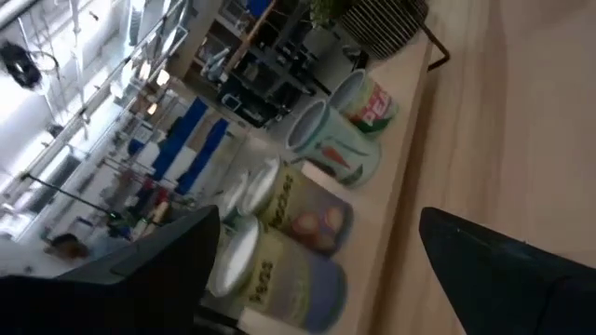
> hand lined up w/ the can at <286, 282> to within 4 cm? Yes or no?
No.
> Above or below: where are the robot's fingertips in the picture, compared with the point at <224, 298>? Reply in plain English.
In the picture, the robot's fingertips are above the point at <224, 298>.
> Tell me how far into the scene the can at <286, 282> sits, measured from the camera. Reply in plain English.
By my estimate, the can at <286, 282> is 22.7 cm from the camera.
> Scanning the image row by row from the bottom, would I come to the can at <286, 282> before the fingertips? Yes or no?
Yes.
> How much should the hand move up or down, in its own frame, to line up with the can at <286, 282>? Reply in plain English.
For the arm to point straight at the can at <286, 282>, its up/down shift in the gripper's own frame is 10.1 cm down.
